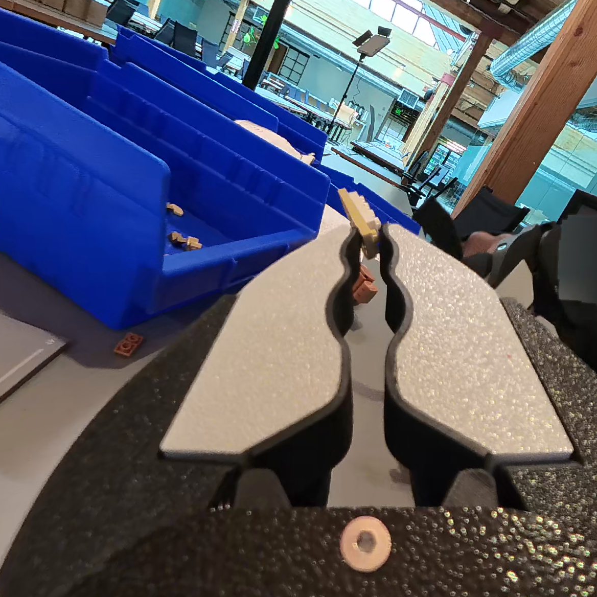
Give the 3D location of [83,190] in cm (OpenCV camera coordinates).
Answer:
(-10.2, -5.5, 22.2)

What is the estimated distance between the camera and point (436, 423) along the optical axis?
0.216 feet

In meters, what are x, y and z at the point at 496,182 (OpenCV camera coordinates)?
(0.801, -0.475, 1.503)

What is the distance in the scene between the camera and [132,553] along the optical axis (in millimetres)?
56

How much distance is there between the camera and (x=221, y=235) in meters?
0.421

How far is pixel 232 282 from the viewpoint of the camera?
0.945 ft

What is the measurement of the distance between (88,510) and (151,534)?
10mm

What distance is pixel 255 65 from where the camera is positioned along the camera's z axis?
137.8cm

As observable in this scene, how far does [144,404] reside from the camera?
77mm

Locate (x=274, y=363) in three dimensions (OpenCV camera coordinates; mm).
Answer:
(-3, 11, 81)

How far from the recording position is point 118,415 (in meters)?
0.076

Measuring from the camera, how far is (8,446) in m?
0.177

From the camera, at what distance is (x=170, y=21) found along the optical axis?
4.291 metres

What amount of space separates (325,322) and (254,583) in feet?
0.157

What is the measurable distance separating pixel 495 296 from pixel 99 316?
219mm
